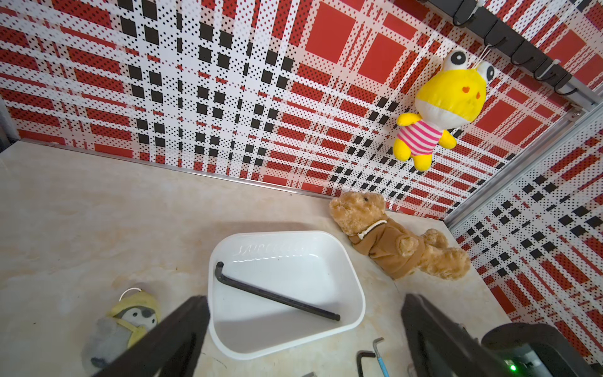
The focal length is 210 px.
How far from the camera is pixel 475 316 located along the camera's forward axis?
0.527m

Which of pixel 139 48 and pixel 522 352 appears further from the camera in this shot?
pixel 139 48

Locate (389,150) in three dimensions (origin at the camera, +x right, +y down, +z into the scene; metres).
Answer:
(0.236, -0.092, 0.580)

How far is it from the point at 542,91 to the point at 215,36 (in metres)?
0.730

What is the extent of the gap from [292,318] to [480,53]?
1.984 feet

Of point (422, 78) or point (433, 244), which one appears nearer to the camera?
point (422, 78)

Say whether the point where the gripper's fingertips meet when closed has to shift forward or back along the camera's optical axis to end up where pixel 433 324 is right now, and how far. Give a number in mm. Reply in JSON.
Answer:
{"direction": "back", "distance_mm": 21}

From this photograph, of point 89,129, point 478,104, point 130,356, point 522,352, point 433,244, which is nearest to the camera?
point 130,356

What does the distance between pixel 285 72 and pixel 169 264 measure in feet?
1.251

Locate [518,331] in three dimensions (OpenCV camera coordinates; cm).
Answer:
(25.4, 16.2, 24.9)

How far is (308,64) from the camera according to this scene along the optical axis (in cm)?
40.8

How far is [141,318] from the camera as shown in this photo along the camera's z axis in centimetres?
25.0

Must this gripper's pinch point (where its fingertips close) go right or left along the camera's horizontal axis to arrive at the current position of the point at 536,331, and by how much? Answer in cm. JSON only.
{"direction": "right", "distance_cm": 26.0}

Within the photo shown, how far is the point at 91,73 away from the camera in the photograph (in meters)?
0.368

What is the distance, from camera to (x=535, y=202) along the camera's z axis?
59.9cm

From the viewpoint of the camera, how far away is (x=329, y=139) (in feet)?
1.762

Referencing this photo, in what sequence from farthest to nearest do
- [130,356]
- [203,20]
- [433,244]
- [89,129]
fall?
[433,244], [89,129], [203,20], [130,356]

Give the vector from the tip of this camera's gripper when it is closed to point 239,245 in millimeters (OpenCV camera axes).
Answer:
(-110, 44, 266)

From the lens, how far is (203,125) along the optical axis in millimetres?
466

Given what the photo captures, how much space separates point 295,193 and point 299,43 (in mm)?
326

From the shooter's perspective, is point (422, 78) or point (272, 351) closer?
point (272, 351)

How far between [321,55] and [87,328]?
1.699ft

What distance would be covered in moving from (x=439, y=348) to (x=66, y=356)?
0.384 metres

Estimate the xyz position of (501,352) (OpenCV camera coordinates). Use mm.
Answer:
(222, 175, 237)

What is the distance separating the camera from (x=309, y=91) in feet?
1.460

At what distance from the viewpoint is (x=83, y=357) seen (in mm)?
220

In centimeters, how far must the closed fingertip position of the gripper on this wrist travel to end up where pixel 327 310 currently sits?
34.7
